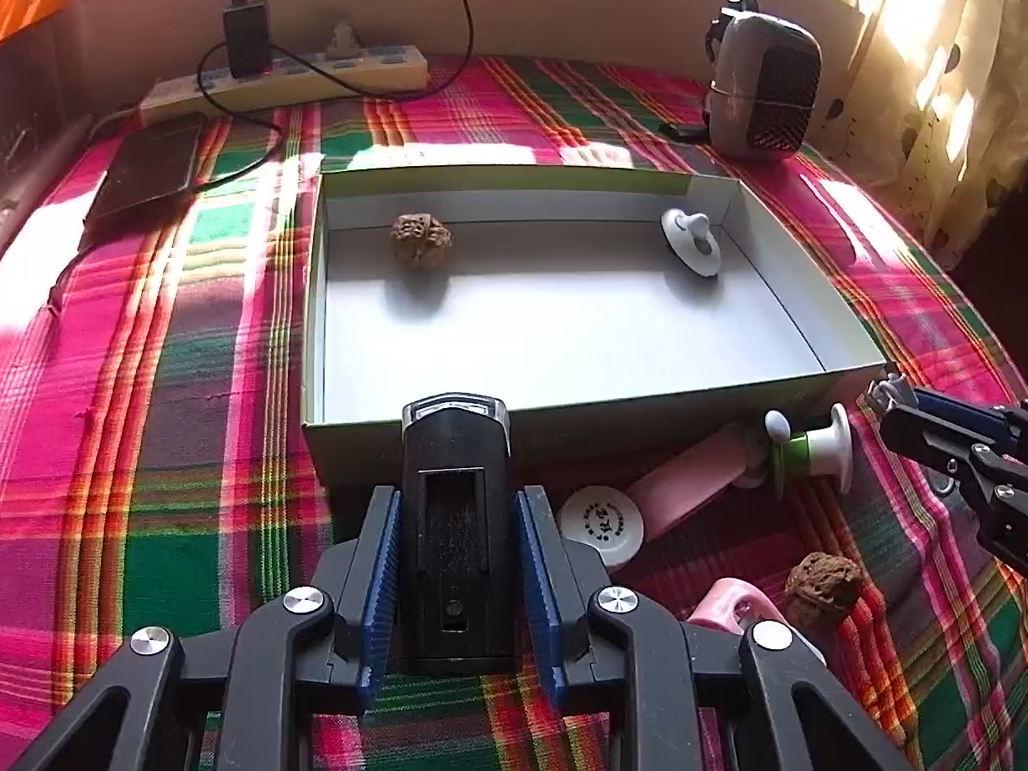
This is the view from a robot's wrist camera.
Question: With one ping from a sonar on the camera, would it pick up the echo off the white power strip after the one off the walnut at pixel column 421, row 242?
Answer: Yes

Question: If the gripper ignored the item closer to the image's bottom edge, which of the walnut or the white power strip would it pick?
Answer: The white power strip

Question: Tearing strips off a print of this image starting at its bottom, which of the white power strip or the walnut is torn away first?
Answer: The walnut

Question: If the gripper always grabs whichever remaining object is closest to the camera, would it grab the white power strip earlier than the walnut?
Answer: No

